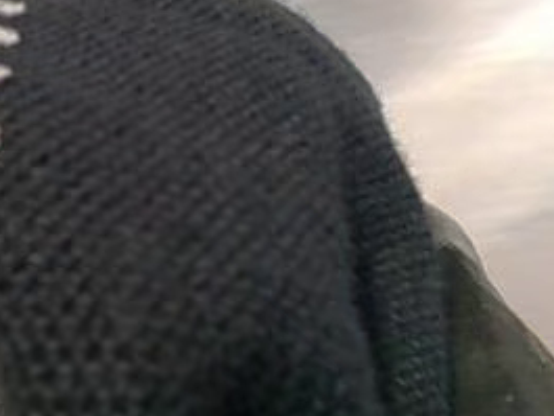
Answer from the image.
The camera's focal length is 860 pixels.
Operator: Let me know the depth of the surface at (425, 343). No need to be exact.
Robot: I'd say 65 millimeters.
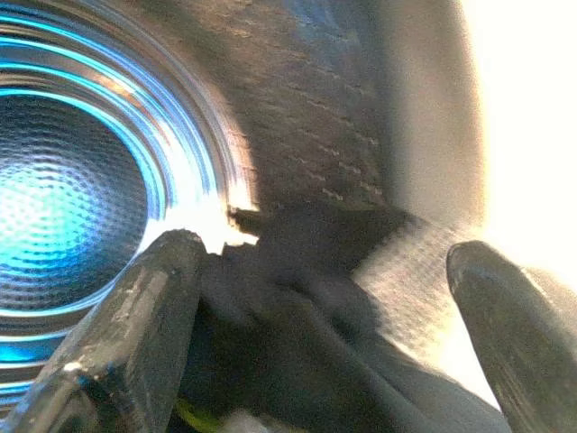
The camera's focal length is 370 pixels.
Operator: Let me know the depth of the drum @ (82, 180). No need to be exact.
Robot: I'd say 496 millimeters.
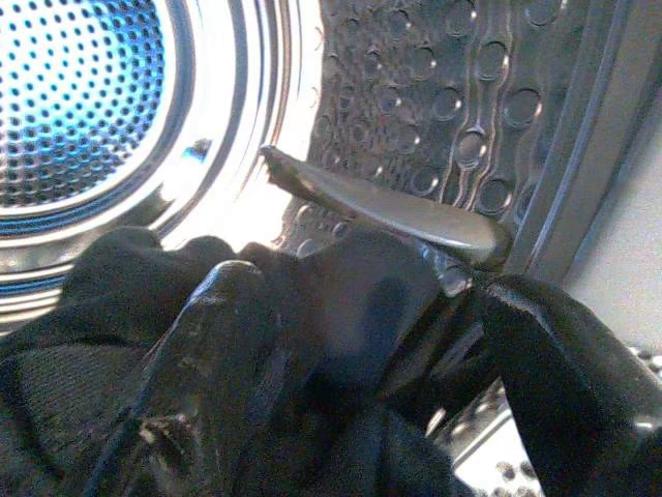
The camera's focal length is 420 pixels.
Operator: Let me know the depth of the surface at (559, 374). No need to be exact.
Robot: I'd say 69 millimeters.
